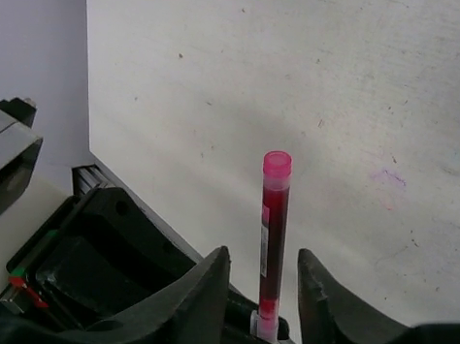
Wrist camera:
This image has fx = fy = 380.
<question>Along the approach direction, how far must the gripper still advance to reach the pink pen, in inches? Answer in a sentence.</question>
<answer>That'd be 0.3 in.</answer>
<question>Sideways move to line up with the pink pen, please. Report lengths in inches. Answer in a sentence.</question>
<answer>It comes to 0.2 in right.</answer>
